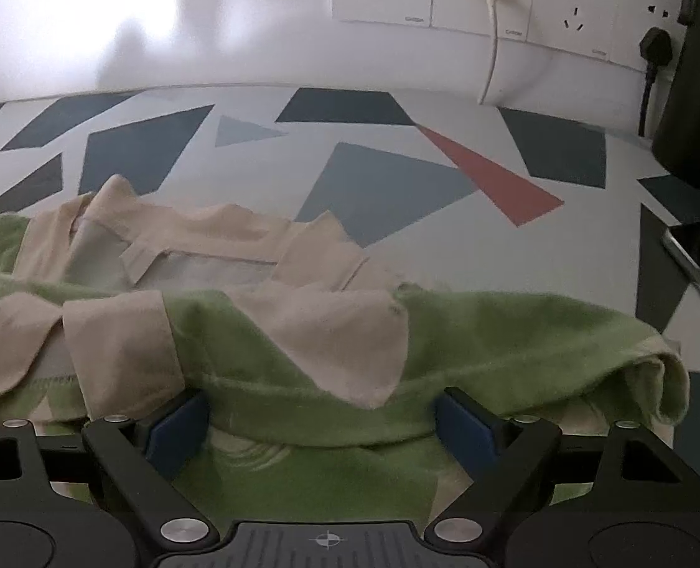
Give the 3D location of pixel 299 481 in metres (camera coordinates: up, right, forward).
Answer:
(-0.056, -0.014, 0.124)

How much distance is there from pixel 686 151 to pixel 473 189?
22.7cm

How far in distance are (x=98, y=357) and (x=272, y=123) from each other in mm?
275

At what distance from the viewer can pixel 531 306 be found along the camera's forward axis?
150mm

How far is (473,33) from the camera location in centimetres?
35.8

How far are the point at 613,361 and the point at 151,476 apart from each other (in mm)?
137

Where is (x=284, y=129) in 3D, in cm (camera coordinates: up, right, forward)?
(11.9, -4.9, 34.1)

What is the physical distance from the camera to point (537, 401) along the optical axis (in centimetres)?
13.9

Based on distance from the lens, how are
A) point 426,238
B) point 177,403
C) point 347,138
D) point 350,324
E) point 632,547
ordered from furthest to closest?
1. point 347,138
2. point 426,238
3. point 350,324
4. point 177,403
5. point 632,547

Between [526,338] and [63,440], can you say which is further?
[526,338]

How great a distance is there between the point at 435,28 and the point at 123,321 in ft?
1.193

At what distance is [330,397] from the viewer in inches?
5.13

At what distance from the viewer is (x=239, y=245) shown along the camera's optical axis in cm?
22.9

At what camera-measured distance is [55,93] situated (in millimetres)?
421

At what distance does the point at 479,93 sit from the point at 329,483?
1.234 feet

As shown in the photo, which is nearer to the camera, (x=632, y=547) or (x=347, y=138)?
(x=632, y=547)

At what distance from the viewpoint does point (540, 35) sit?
0.350 m

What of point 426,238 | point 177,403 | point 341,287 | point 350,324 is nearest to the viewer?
point 177,403

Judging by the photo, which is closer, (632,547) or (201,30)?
(632,547)

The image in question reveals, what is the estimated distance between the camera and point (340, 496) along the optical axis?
0.406ft

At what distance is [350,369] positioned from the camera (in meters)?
0.135

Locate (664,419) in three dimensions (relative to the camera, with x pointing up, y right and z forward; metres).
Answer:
(-0.047, 0.111, 0.131)

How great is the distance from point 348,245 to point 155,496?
15.0 cm
